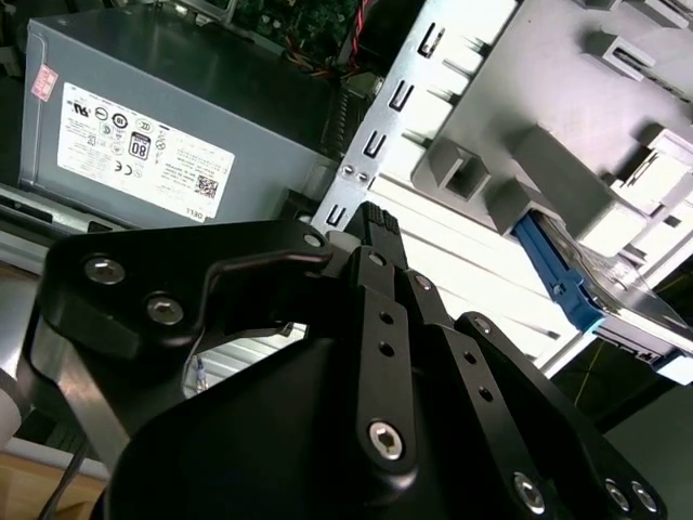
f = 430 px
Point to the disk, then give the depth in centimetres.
(563,282), 27.0 cm
